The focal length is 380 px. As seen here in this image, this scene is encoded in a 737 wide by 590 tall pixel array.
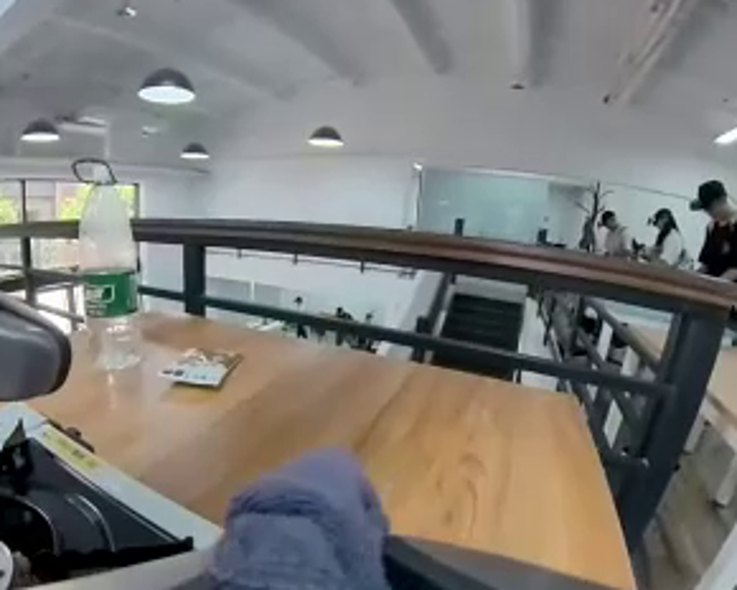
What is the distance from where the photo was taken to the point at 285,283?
20.144 feet

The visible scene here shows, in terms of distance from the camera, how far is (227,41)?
13.514 feet

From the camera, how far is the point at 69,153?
4.42 meters

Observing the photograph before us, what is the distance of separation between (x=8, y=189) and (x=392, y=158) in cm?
548.0

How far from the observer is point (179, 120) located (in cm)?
565.8

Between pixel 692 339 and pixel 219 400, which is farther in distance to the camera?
pixel 692 339

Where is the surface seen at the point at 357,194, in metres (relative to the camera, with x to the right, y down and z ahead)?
(-0.169, -1.578, 5.986)

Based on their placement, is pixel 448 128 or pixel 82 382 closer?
pixel 82 382

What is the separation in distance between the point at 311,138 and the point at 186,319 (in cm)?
527.3

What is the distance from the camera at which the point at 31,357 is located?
0.311 feet

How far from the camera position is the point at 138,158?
17.427ft

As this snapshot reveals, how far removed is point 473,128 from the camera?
17.467 feet

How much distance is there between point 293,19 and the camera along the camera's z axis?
393.6 cm

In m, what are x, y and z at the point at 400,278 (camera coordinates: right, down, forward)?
(0.464, -0.242, 5.597)

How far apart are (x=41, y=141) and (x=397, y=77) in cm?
500.8

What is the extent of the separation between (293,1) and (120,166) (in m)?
3.52

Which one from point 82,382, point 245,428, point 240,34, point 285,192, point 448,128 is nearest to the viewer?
point 245,428
